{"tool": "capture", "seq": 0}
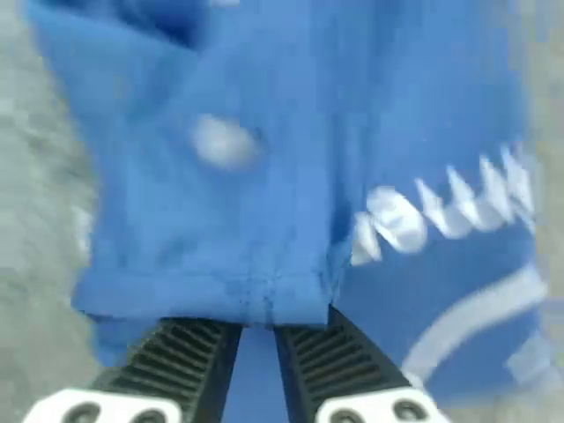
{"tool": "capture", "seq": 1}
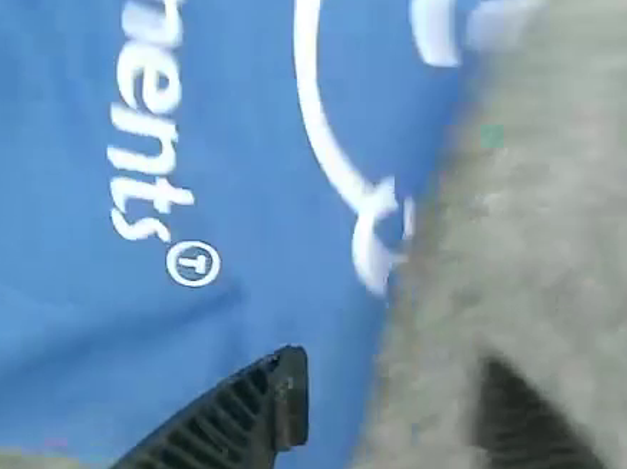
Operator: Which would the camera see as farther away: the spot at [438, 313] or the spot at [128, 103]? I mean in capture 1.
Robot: spot at [438, 313]
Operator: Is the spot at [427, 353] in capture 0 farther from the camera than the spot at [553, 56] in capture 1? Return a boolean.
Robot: False
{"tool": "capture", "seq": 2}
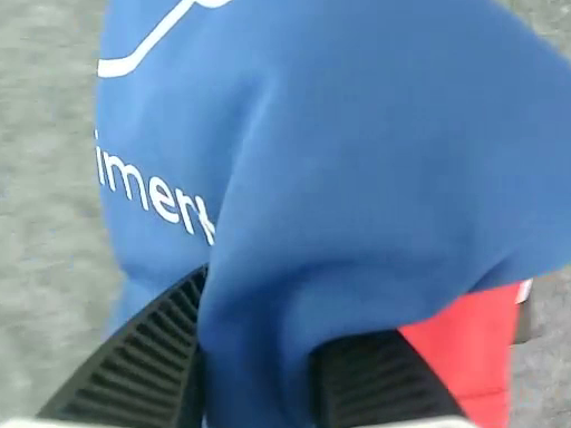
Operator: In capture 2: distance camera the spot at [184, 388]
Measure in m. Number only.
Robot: 0.091
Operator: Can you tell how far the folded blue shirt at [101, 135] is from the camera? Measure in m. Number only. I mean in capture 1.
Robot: 0.173
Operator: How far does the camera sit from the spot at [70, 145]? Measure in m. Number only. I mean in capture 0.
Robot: 0.130
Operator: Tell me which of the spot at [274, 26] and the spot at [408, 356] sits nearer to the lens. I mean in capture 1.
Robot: spot at [274, 26]
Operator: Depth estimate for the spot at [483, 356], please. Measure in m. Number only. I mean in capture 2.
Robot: 0.209
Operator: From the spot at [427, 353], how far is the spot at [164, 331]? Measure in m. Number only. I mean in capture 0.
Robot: 0.095
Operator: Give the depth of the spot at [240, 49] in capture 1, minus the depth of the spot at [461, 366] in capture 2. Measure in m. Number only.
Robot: -0.037
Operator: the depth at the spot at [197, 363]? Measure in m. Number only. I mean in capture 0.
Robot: 0.090
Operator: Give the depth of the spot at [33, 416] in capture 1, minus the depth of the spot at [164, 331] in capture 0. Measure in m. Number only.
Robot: 0.097
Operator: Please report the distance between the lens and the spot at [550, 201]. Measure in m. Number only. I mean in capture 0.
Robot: 0.137
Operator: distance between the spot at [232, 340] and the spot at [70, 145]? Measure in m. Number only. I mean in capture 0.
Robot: 0.082
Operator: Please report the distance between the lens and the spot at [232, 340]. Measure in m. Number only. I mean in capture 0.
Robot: 0.112
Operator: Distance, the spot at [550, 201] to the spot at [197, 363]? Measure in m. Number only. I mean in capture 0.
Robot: 0.126
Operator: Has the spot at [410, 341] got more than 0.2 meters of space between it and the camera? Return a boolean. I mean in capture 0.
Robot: False
